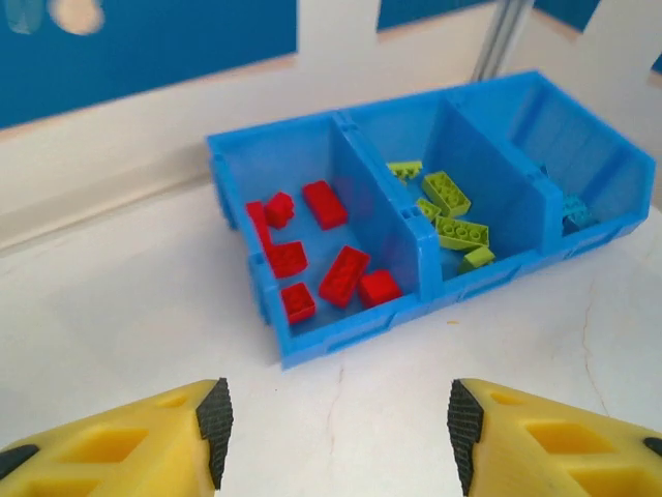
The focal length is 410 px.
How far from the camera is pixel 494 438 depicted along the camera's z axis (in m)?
0.068

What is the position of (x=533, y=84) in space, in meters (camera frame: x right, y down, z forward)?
(0.276, -0.224, 0.552)

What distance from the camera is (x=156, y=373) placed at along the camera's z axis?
0.383 metres

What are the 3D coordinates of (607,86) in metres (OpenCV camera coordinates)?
(0.412, -0.241, 0.601)

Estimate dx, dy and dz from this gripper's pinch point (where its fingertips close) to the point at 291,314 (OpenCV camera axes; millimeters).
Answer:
(-41, 30, 306)

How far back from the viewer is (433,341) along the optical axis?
0.421 metres

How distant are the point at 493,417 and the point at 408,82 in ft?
2.228

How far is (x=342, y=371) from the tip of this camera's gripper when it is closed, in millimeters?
315

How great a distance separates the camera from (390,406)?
14.93 inches

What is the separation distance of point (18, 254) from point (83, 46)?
0.242 metres

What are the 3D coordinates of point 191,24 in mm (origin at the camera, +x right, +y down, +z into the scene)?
(-146, -233, 420)

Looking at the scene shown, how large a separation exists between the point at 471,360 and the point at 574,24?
1.777 ft

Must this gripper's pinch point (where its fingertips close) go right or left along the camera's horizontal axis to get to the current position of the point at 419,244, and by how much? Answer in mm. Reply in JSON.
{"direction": "right", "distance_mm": 76}

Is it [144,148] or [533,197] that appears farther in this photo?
[144,148]

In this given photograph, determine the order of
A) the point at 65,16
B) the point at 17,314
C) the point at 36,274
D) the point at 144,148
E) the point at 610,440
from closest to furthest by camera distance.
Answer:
the point at 610,440
the point at 65,16
the point at 17,314
the point at 36,274
the point at 144,148

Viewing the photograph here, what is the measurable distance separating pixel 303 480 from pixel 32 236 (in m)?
0.415

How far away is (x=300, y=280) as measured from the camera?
451 mm

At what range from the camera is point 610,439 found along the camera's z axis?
0.063 meters

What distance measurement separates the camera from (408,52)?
0.622 metres

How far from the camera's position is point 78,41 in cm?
37.5

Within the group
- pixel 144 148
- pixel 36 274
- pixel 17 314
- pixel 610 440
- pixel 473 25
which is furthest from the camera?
pixel 473 25

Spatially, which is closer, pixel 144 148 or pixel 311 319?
pixel 311 319

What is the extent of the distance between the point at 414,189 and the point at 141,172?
0.353 meters

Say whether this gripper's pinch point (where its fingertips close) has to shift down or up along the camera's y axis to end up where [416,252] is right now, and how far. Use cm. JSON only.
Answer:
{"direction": "up", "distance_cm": 3.1}

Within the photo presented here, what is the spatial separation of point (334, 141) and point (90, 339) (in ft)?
1.077

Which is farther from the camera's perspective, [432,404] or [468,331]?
[468,331]

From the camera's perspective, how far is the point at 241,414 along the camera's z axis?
0.366 meters
